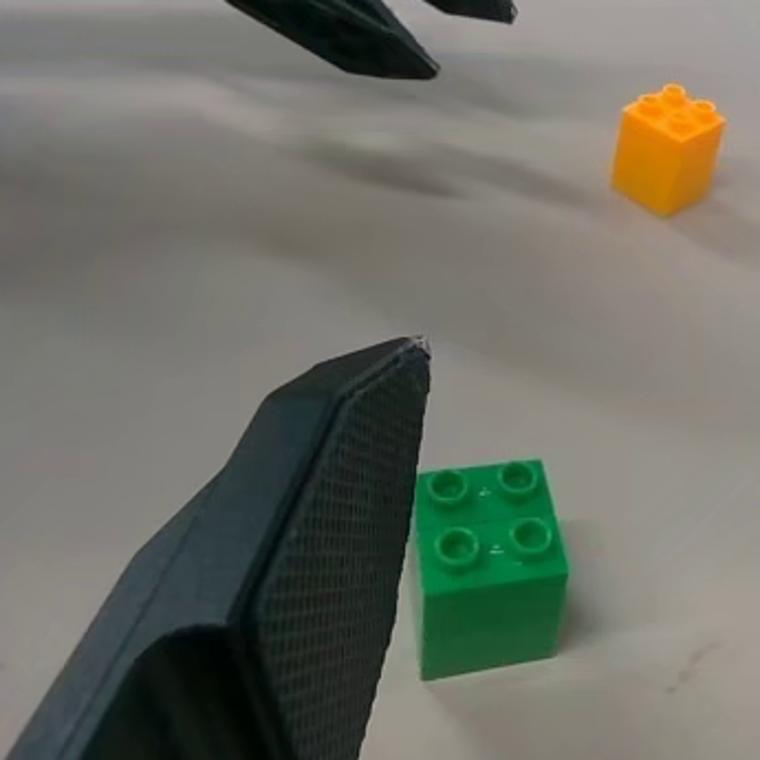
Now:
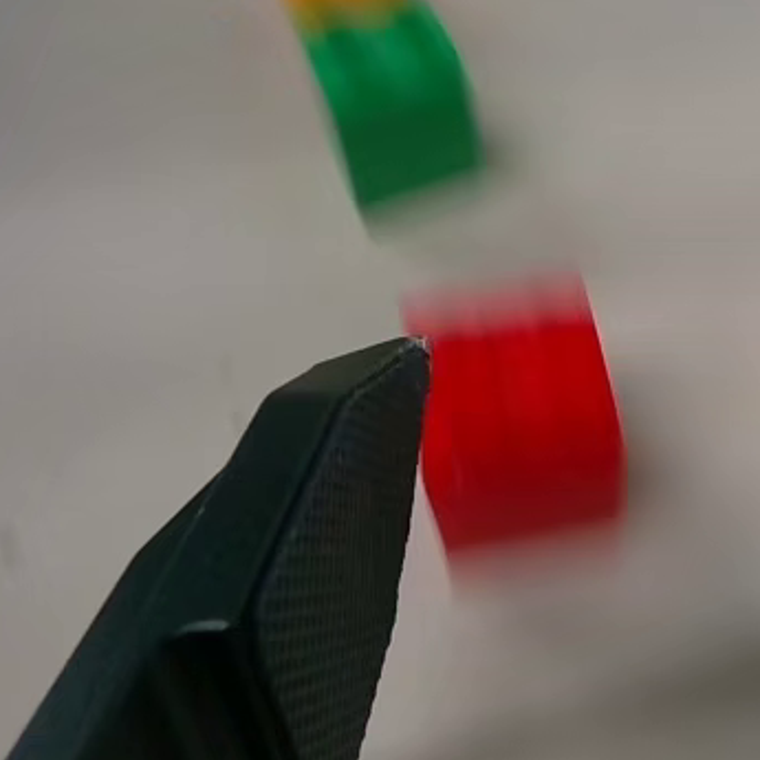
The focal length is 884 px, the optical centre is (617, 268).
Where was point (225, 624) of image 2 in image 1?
on the gripper
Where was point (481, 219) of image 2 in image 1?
[575, 699]
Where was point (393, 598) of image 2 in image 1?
on the gripper
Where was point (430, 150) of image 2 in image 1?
[544, 624]
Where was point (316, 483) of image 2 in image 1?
on the gripper
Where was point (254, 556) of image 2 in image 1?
on the gripper
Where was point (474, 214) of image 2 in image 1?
[570, 691]
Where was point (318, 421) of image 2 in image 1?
on the gripper
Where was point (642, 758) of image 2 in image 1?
out of view
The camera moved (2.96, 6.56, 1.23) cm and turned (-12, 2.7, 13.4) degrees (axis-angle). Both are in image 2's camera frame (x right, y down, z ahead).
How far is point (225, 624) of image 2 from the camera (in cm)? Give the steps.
In image 1: it moves with the camera, so can't triangulate
Depth by eye ≈ 5.7 cm
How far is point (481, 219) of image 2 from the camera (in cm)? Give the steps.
In image 1: (575, 699)
Lens distortion: small
Corrected for the turn = (575, 699) rotated by (12, -2.7, -13.4) degrees = (611, 493)
Shift in y = 493 − 219 = 274 px
Pixels from centre = 493 − 268 = 225 px
Depth = (focal length × move down − pixels from centre × move ahead) ÷ shift = (884 × 6.56 − 225 × 1.23) ÷ 274 = (5799.04 − 276.75) ÷ 274 = 5522.29 ÷ 274 = 20.2 cm
